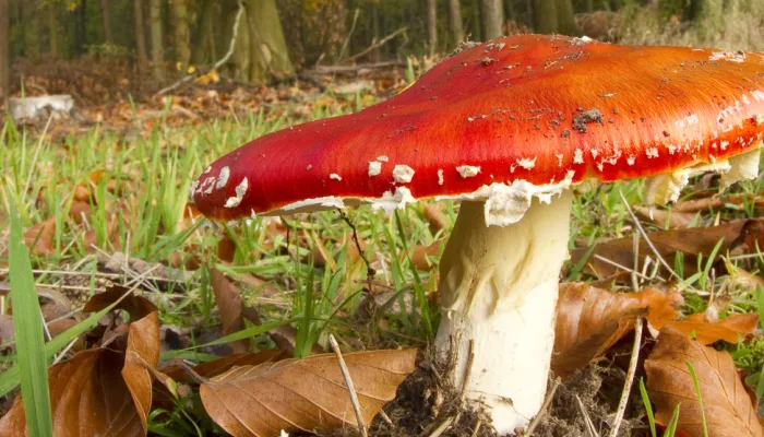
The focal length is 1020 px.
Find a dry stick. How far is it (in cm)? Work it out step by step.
Pixel: (647, 238)
Edge pixels: (618, 190), (679, 280)
Size in pixels = √((679 − 618)² + (280 − 190)²) = 109 px
True size ≈ 5.3 cm
Distance from the camera = focal length × true size / size in pixels = 1020 × 5.3 / 109 = 49.6 cm
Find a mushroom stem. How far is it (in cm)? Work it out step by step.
Pixel: (503, 306)
Edge pixels: (497, 430), (534, 201)
Size in pixels = √((534 − 497)² + (430 − 201)²) = 232 px
True size ≈ 9.2 cm
Distance from the camera = focal length × true size / size in pixels = 1020 × 9.2 / 232 = 40.4 cm
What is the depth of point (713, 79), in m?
0.348
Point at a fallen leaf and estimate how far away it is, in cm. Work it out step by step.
Pixel: (600, 321)
Edge pixels: (554, 342), (675, 291)
Size in pixels = √((675 − 554)² + (342 − 291)²) = 131 px
True size ≈ 5.8 cm
Distance from the camera = focal length × true size / size in pixels = 1020 × 5.8 / 131 = 45.2 cm
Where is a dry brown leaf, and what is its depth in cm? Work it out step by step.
Pixel: (667, 246)
Edge pixels: (571, 261), (763, 233)
Size in pixels = √((763 − 571)² + (261 − 233)²) = 194 px
True size ≈ 10.1 cm
Distance from the camera = focal length × true size / size in pixels = 1020 × 10.1 / 194 = 53.1 cm
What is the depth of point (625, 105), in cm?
33.8
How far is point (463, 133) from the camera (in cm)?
33.5
